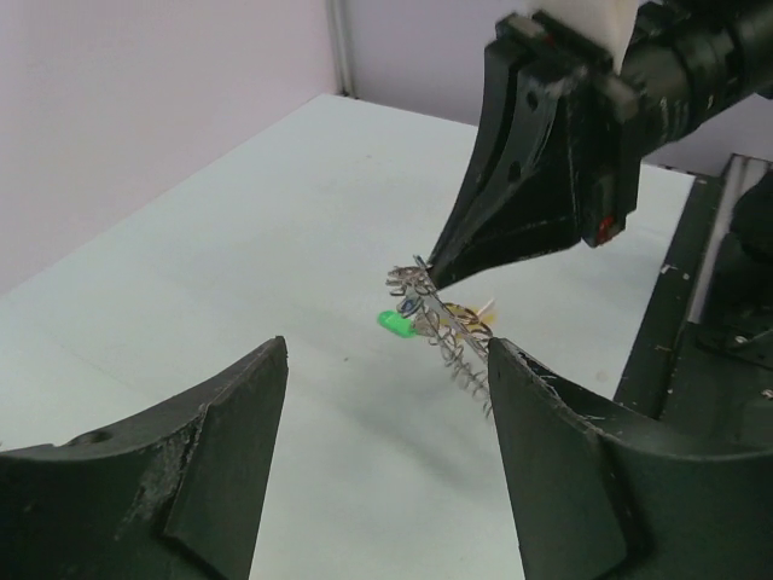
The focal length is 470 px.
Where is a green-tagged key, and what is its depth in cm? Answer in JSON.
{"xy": [390, 319], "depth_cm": 52.5}
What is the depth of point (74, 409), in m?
0.47
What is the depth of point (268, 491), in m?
0.40
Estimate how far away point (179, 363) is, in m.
0.51
